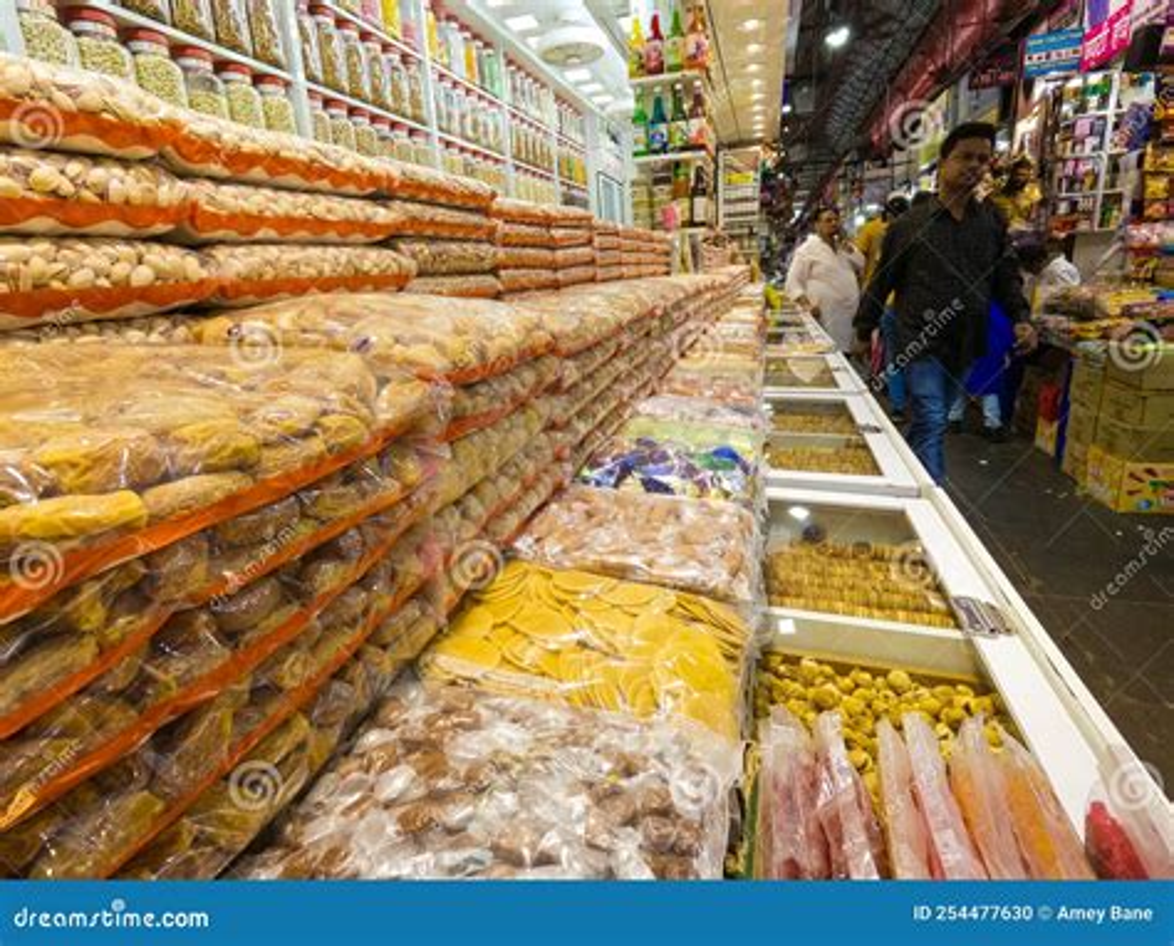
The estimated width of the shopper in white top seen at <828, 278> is 0.5 m.
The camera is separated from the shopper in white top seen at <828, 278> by 4.6 m.
